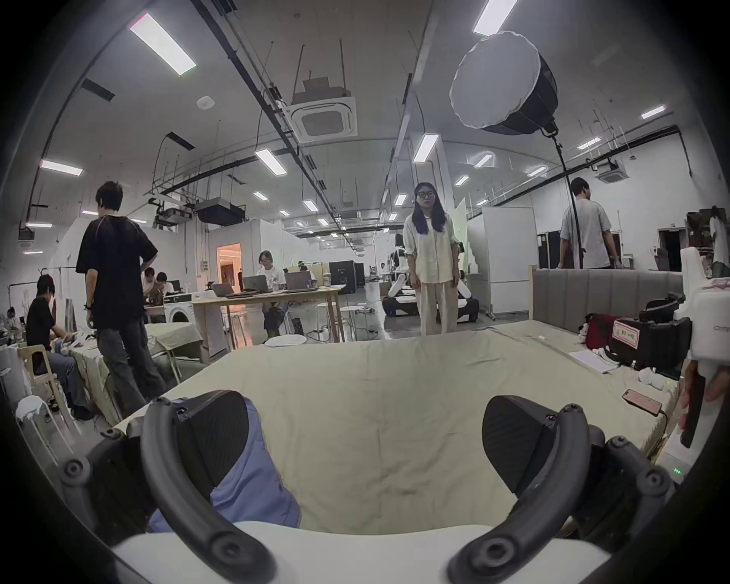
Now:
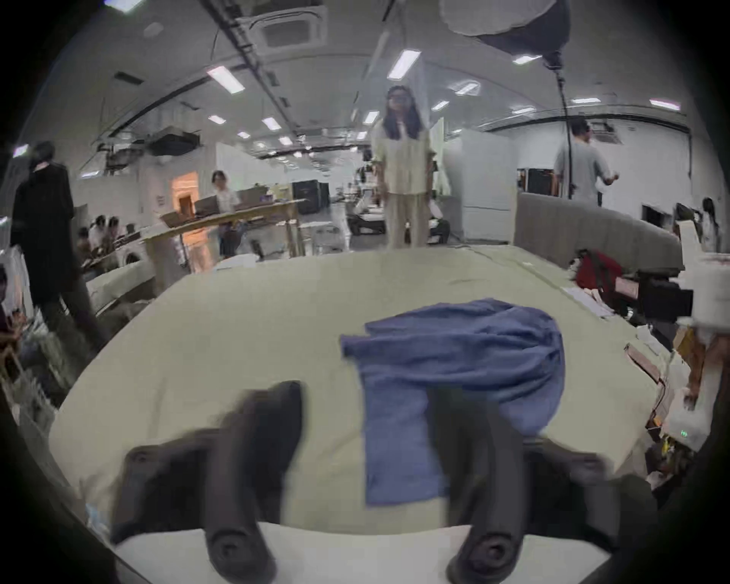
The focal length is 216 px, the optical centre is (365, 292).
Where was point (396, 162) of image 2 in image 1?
[425, 254]
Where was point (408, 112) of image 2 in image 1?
[433, 207]
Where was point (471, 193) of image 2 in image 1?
[496, 269]
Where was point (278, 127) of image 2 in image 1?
[317, 208]
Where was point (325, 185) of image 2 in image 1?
[360, 265]
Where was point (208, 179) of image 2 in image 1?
[252, 254]
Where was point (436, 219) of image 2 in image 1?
[465, 298]
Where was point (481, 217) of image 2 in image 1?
[506, 291]
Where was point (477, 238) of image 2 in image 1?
[504, 312]
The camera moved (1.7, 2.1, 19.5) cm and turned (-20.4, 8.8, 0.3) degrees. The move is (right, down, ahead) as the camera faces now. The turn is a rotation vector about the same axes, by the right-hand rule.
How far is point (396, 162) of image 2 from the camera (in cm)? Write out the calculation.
Match in image 1: (425, 254)
Lens distortion: too large to triangulate
Estimated depth ≈ 130.9 cm
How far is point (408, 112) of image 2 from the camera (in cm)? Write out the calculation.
Match in image 1: (433, 207)
Lens distortion: too large to triangulate
Estimated depth ≈ 116.0 cm
